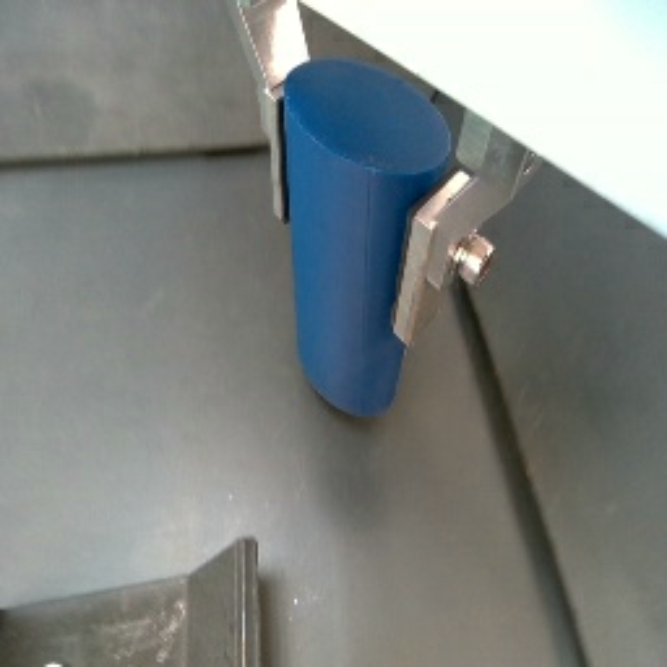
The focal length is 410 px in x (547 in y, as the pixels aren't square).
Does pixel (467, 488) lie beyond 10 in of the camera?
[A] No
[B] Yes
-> A
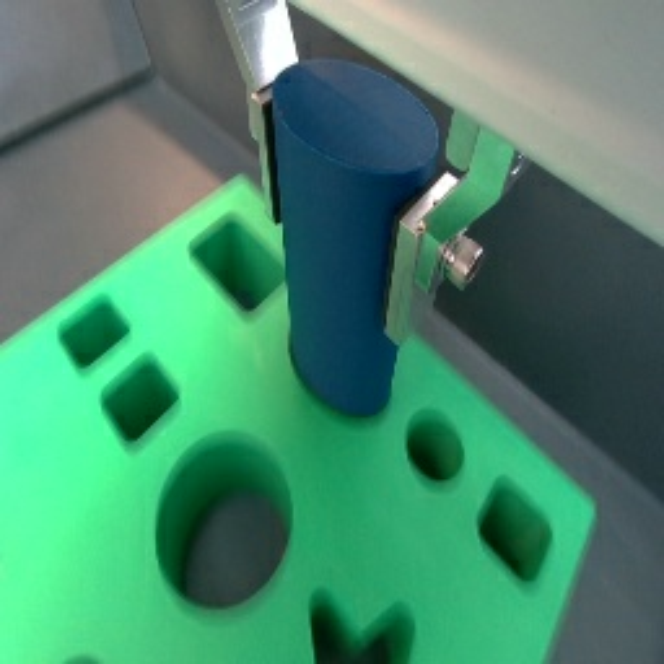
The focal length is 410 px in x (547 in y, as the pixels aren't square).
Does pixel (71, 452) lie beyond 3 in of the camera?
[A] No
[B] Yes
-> B
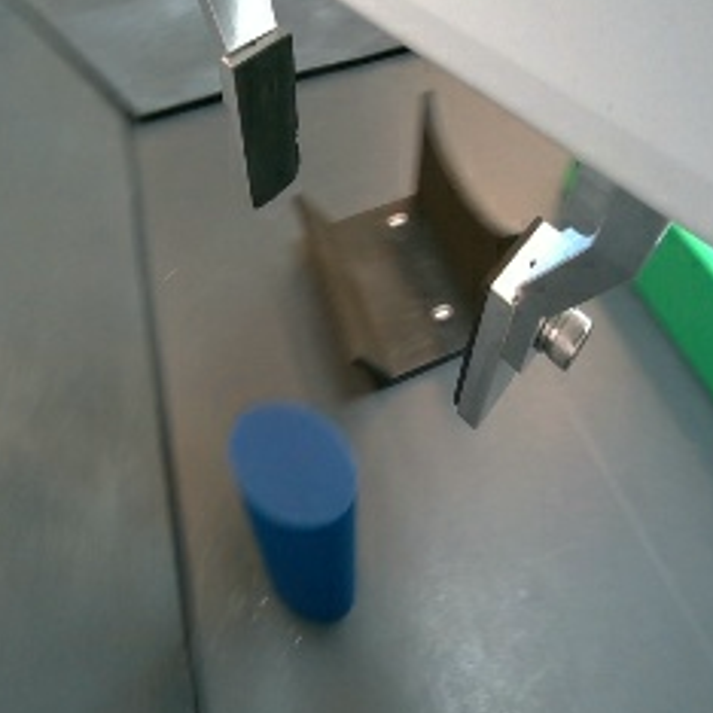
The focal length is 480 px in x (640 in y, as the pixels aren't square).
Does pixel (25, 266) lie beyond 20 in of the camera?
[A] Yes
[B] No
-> B
